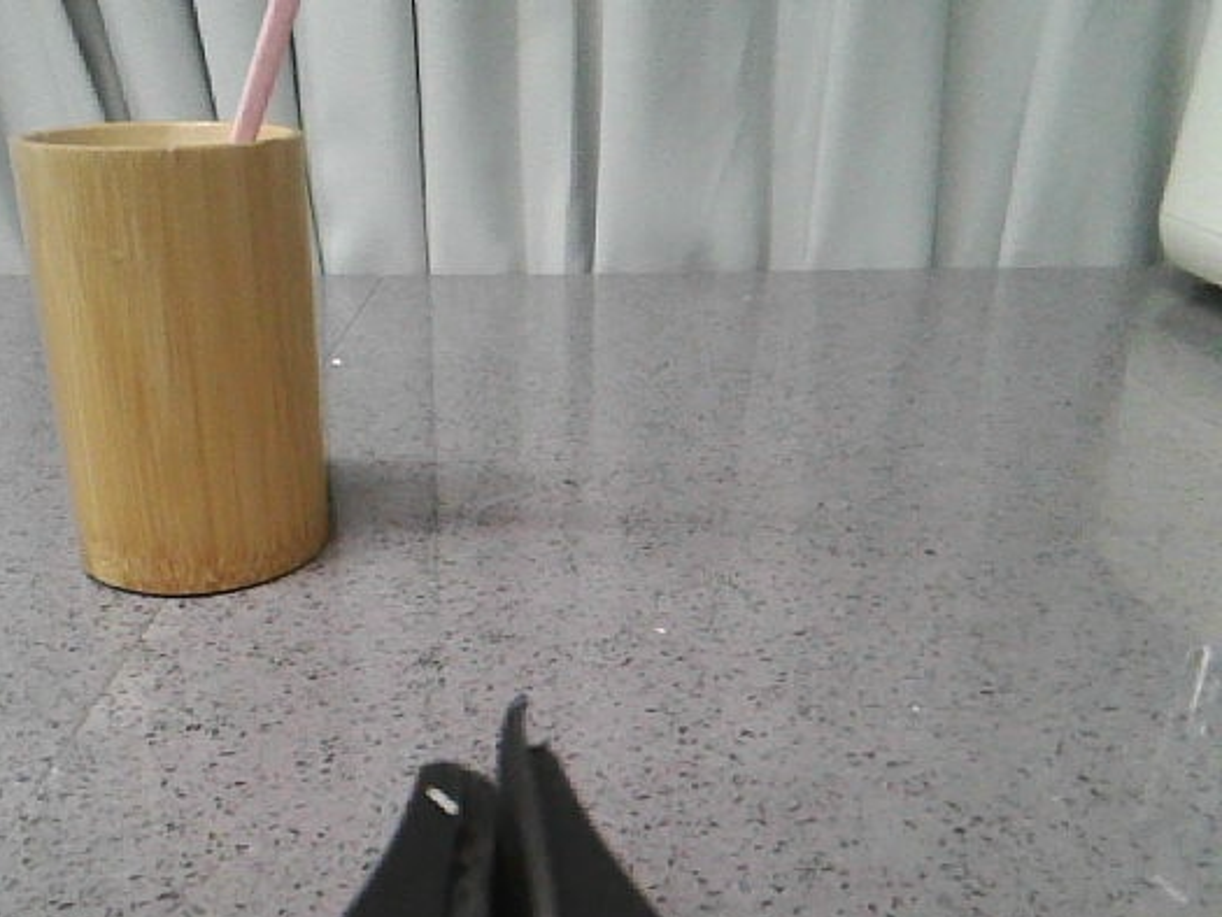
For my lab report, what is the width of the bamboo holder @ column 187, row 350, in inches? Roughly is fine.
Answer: around 3 inches
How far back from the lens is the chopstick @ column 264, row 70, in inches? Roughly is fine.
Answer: around 12 inches
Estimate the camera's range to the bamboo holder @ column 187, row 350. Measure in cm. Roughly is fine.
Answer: around 32 centimetres
